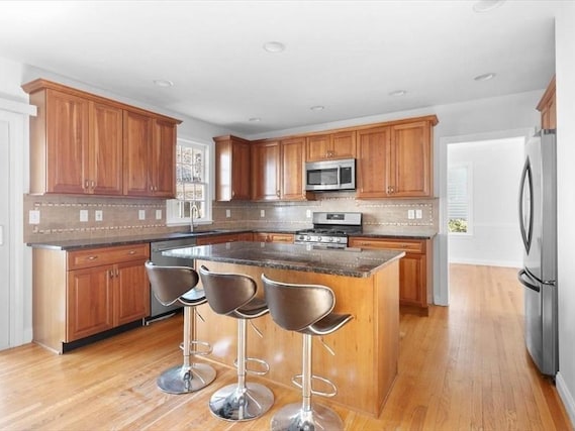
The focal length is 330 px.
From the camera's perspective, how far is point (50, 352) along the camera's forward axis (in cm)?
282

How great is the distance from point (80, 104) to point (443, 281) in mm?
4522

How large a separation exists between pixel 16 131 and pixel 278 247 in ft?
8.59

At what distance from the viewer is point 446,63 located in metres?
2.99

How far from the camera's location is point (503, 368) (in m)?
2.45

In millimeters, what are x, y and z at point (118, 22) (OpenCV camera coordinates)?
(-1213, -1389, 2350)

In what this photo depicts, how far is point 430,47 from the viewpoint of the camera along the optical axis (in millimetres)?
2703

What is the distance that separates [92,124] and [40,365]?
7.12 feet

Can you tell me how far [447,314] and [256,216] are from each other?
11.1 ft

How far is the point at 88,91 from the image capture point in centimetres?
348

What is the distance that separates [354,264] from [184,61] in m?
2.41

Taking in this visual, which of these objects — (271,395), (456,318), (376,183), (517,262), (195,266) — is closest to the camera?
(271,395)

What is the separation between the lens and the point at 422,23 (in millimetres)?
2351

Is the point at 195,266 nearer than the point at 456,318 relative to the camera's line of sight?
Yes

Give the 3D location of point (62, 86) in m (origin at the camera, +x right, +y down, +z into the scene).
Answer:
(-2.03, -1.17, 2.95)

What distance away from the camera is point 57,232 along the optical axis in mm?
3250

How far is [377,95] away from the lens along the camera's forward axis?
12.6 feet

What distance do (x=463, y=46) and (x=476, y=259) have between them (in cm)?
569

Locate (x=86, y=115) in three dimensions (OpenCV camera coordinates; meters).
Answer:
(-1.94, -0.97, 3.16)

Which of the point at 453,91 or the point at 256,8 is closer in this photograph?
the point at 256,8

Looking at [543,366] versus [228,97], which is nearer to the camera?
[543,366]

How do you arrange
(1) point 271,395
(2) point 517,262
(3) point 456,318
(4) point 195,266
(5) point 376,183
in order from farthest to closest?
(2) point 517,262 → (5) point 376,183 → (3) point 456,318 → (4) point 195,266 → (1) point 271,395

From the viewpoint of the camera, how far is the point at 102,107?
10.8ft
